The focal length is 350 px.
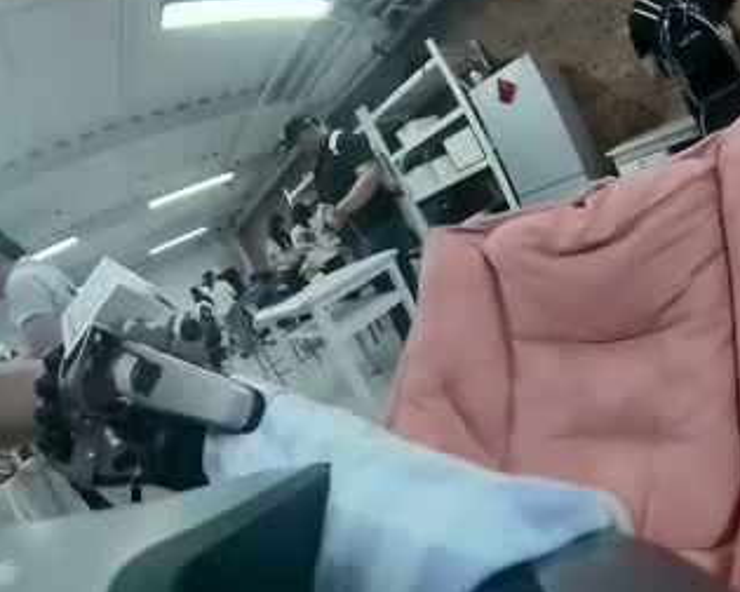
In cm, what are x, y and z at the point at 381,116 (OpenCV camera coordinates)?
(12.4, -163.6, 302.5)

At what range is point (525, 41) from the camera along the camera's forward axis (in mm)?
2336

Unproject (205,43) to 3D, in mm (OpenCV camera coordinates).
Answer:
(-1264, -2004, 2262)

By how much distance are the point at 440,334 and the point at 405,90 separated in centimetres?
270.1

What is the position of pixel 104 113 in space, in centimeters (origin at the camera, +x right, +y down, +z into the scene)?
(-221.6, -155.2, 232.3)

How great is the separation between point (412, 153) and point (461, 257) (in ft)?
8.94

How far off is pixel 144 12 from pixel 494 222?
101.92 inches

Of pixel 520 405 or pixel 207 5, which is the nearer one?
pixel 520 405

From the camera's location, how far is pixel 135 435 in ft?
0.59

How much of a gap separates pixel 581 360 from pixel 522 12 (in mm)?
3001

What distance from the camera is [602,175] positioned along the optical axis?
7.345ft

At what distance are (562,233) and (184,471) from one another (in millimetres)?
539

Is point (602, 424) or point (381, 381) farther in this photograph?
point (381, 381)

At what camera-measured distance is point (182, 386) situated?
157 millimetres

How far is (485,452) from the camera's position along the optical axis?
511 millimetres

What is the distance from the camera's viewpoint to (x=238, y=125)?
3.83 meters

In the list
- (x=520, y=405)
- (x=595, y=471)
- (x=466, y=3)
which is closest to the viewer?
(x=595, y=471)

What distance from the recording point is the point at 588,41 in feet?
6.63

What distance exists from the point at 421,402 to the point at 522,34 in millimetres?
3059

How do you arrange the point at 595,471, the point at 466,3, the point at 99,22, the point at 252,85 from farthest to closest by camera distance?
1. the point at 252,85
2. the point at 466,3
3. the point at 99,22
4. the point at 595,471

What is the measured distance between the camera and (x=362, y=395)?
1.64 metres

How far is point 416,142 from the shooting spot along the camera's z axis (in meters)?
2.86

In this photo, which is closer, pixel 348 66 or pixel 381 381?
pixel 381 381
